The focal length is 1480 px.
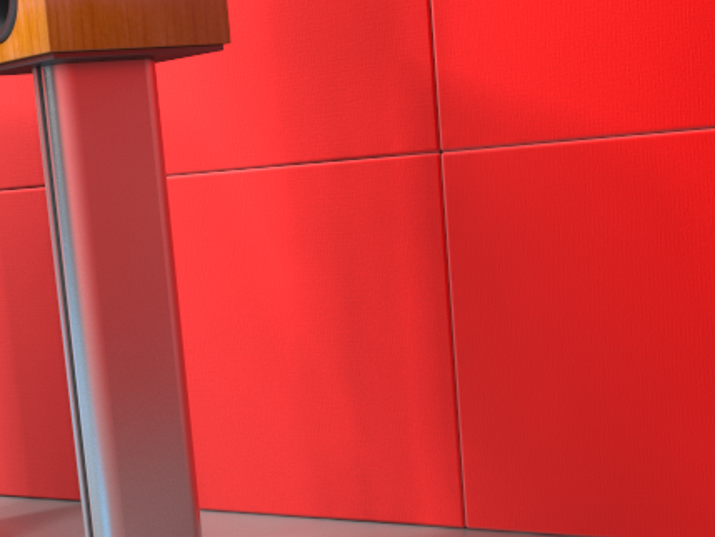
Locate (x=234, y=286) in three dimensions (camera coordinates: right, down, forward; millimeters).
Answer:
(-176, 25, 2116)

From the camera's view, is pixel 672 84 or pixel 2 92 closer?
pixel 672 84

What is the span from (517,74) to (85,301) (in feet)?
2.05

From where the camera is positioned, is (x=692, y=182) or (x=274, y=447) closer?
(x=692, y=182)

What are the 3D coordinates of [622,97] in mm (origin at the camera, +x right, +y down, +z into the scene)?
(310, -199, 1823)

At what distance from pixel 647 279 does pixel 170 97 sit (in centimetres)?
73

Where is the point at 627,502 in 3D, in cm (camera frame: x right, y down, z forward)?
(34, 29, 187)

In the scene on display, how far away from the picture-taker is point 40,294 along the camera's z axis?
90.2 inches

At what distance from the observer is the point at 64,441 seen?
90.7 inches

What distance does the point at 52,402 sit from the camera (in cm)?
231

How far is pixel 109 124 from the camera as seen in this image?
5.30 ft

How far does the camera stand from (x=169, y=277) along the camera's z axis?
5.48ft

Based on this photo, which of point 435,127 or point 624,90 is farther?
point 435,127

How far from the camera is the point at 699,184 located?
179cm

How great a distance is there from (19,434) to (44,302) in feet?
0.76

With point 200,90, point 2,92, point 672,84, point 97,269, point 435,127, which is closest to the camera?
point 97,269

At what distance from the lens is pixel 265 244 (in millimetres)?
2082

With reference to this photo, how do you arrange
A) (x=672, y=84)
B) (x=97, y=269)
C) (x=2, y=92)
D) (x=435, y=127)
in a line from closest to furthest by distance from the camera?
(x=97, y=269)
(x=672, y=84)
(x=435, y=127)
(x=2, y=92)

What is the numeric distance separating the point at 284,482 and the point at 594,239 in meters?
0.58

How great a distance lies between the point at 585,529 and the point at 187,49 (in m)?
0.80

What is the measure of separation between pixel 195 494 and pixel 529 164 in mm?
586

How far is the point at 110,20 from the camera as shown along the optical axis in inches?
60.5

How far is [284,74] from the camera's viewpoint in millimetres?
2038
